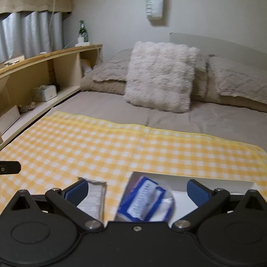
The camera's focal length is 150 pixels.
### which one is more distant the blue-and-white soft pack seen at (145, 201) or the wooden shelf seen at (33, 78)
The wooden shelf.

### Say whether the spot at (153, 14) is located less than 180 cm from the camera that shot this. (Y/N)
Y

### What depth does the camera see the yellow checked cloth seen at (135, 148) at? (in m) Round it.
Estimated at 0.51 m.

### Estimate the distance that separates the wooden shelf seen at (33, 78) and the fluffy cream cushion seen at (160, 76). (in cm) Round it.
Approximately 82 cm.

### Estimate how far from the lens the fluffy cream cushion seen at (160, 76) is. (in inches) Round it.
It's 27 in away.

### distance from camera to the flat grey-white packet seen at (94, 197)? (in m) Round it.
It's roughly 0.32 m from the lens.

